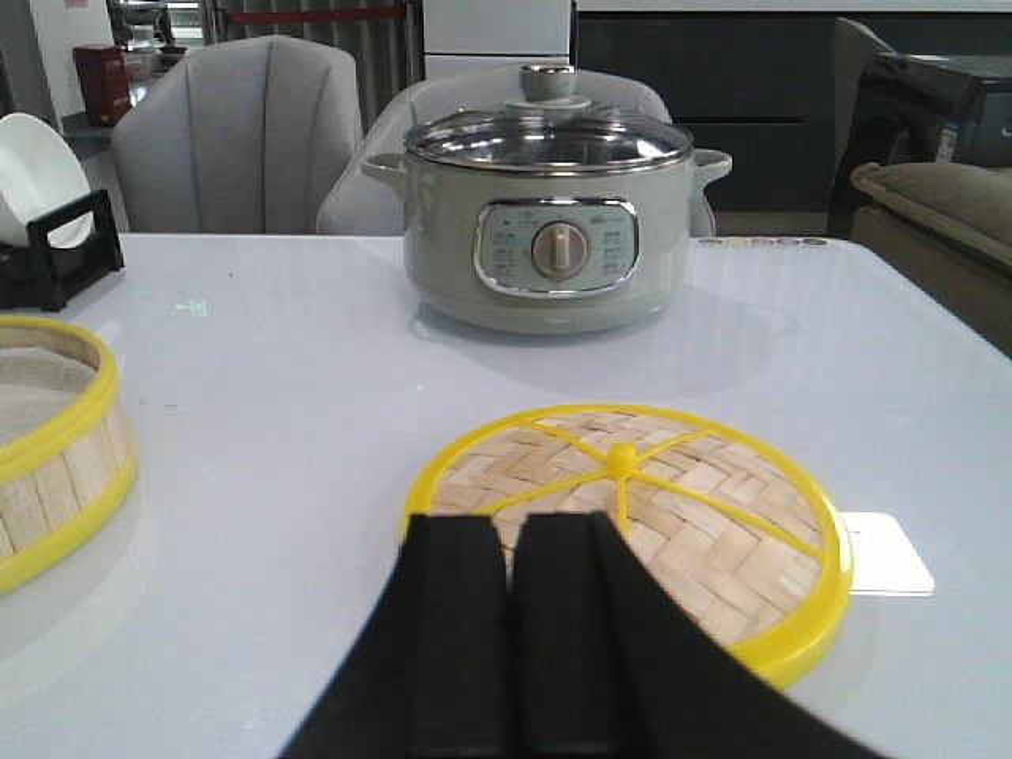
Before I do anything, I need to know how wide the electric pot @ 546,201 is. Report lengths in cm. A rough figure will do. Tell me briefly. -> Around 26cm across.
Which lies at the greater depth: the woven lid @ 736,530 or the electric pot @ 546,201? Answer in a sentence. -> The electric pot is further away.
